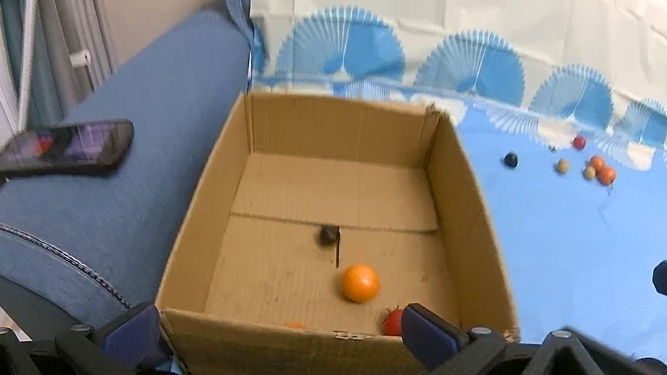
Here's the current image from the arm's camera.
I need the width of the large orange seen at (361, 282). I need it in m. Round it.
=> 0.04 metres.
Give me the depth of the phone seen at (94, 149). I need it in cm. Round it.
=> 32 centimetres.
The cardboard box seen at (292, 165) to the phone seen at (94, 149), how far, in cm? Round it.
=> 28 centimetres.
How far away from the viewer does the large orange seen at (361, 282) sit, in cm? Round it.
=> 36 centimetres.
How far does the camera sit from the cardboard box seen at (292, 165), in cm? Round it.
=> 53 centimetres.
